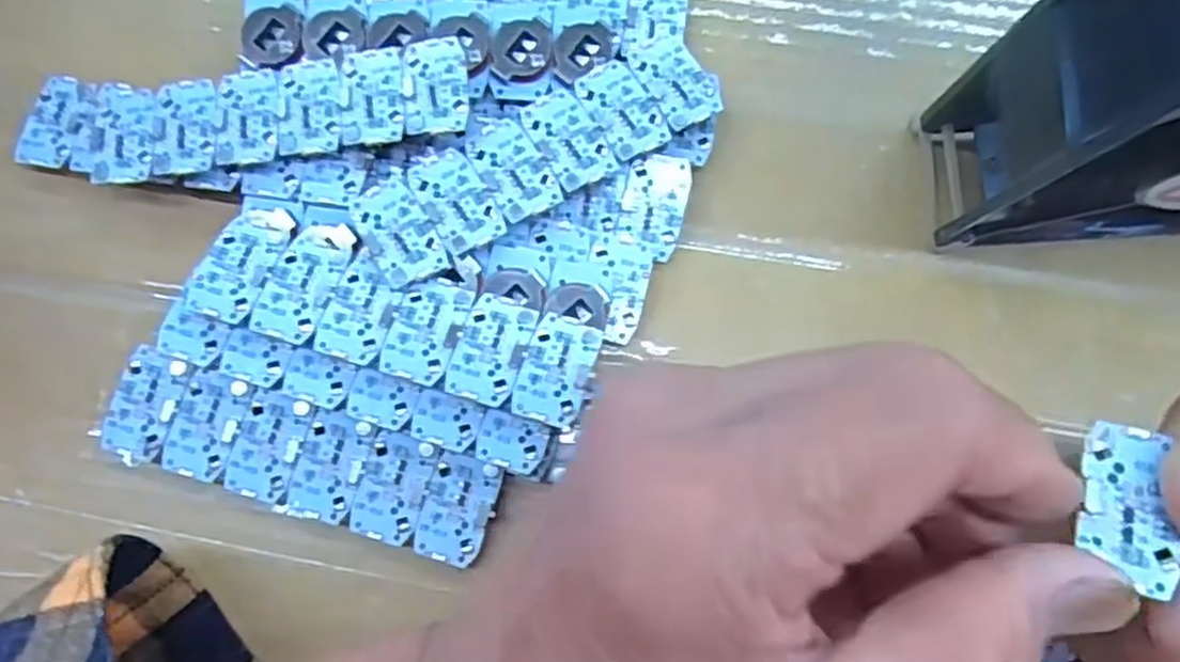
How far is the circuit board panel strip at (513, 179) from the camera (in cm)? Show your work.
Edge pixels: (367, 250), (700, 64)
Physical size ≈ 10.7 cm
Size in pixels = sqrt((700 - 367)^2 + (250 - 64)^2) = 381 px
Focal length ≈ 780 px
Depth = focal length * physical size / size in pixels = 780 * 10.7 / 381 = 21.9 cm
